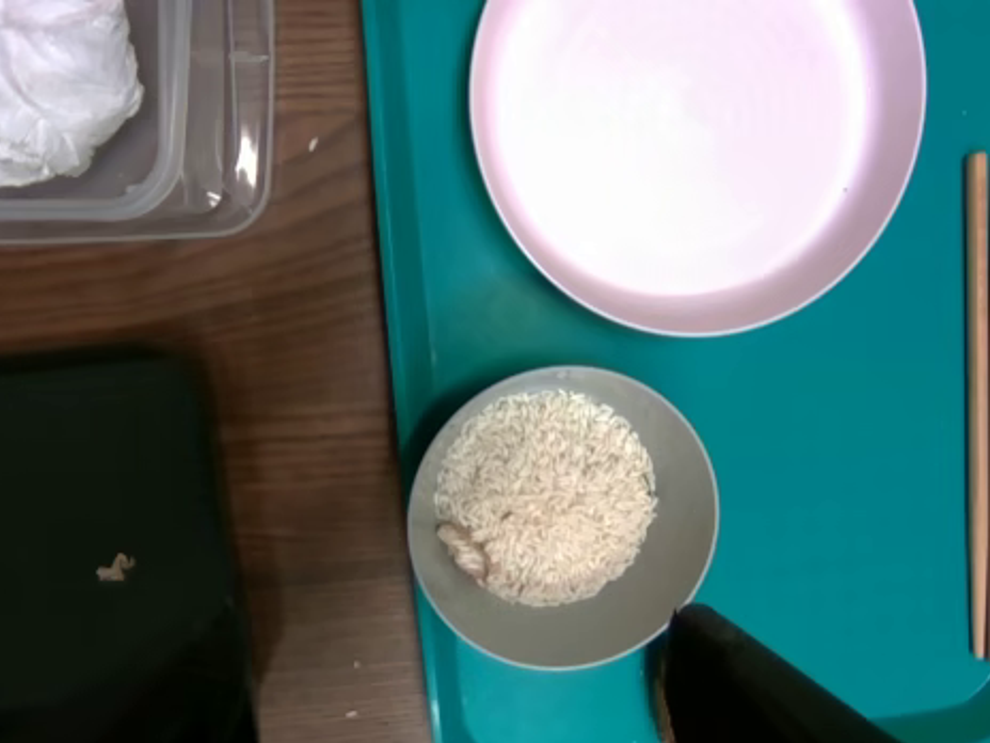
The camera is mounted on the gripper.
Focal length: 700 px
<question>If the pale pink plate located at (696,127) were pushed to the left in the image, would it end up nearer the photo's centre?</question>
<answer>Yes</answer>
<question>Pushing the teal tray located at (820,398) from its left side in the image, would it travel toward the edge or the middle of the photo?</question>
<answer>The edge</answer>
